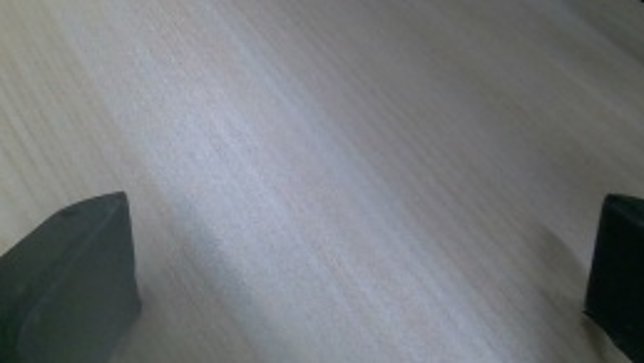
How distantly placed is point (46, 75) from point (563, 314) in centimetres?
12.4

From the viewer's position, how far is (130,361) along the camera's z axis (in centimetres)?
9.6

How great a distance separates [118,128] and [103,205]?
41 mm

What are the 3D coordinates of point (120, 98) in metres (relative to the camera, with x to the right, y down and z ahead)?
(-0.046, -0.019, 0.123)

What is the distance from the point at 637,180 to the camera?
0.114 m

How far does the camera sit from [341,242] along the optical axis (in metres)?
0.107

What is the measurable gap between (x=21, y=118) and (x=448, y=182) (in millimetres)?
96

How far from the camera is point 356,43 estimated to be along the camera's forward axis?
0.132 meters

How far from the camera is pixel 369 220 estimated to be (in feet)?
0.359

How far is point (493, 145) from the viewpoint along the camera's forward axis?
118 millimetres

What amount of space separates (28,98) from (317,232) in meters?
0.075

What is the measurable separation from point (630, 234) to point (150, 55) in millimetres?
107

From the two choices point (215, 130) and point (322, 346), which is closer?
point (322, 346)

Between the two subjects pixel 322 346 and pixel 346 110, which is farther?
pixel 346 110

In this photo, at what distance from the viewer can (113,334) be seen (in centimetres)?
8.3

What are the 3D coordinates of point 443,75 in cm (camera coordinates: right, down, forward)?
(2.8, -2.5, 12.7)

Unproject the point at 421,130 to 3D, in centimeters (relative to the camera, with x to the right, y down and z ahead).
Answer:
(2.2, -1.1, 12.0)

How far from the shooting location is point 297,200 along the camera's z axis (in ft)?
0.365

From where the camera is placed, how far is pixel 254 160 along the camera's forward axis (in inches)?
4.56

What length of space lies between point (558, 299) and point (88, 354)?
0.268 ft

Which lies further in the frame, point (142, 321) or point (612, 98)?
point (612, 98)
